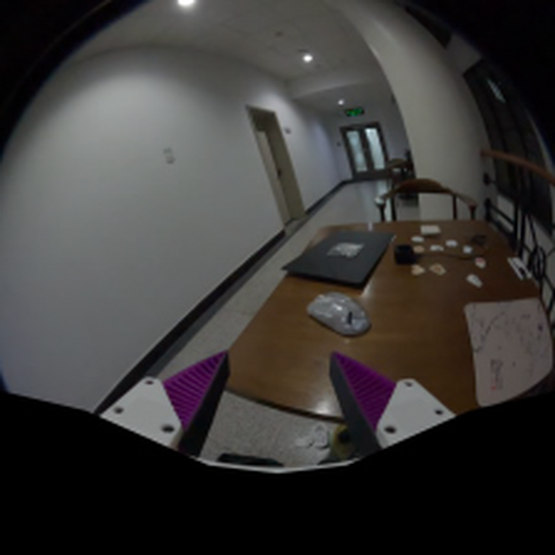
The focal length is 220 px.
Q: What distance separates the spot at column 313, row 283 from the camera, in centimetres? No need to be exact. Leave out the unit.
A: 51
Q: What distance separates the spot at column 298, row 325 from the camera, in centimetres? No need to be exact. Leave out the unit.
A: 40
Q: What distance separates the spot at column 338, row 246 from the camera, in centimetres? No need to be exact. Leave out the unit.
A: 63
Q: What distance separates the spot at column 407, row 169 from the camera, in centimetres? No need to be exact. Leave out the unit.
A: 354
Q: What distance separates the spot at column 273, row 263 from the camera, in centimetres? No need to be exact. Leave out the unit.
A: 273
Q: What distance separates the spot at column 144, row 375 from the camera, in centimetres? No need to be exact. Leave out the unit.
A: 146
